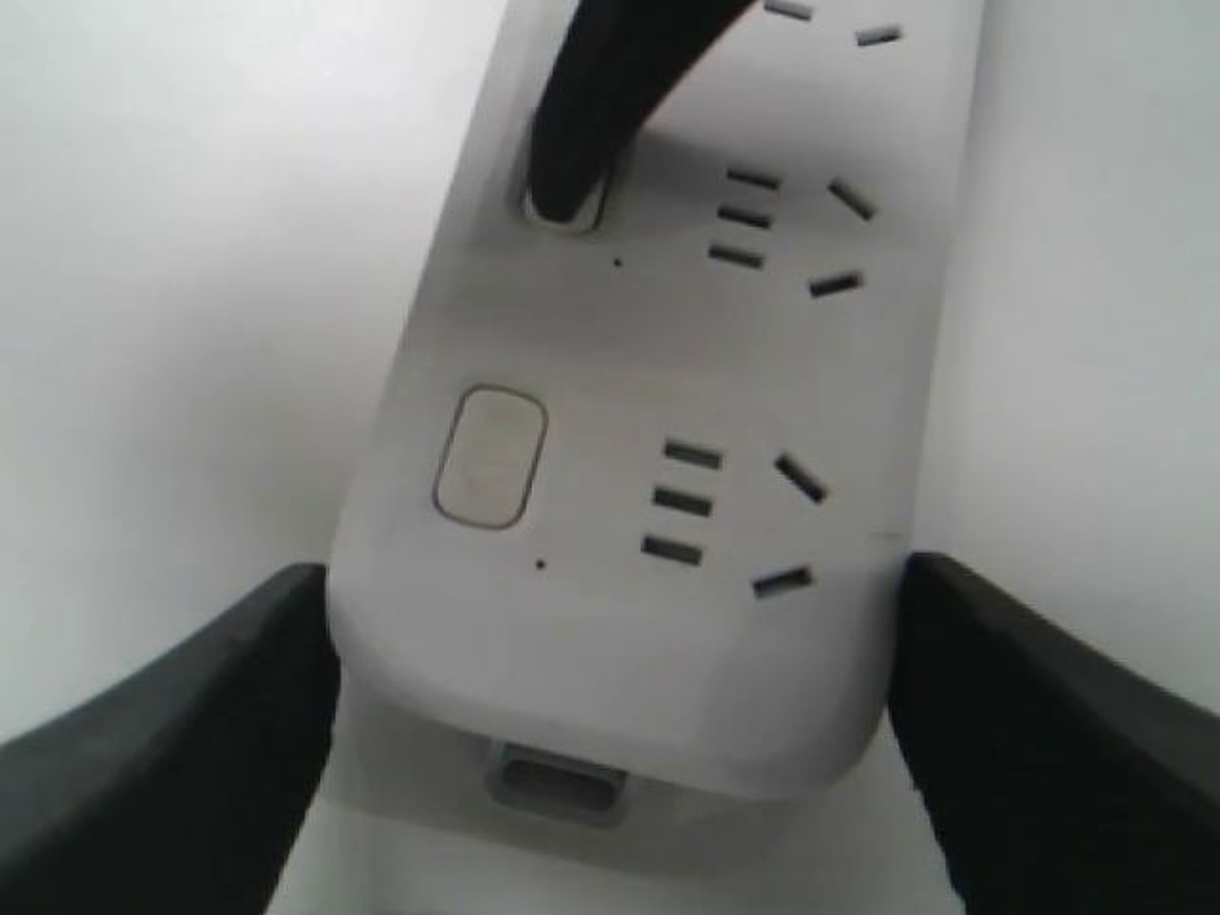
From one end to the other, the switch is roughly 1.7 centimeters.
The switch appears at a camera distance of 11.0 centimeters.
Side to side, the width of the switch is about 1.0 centimeters.
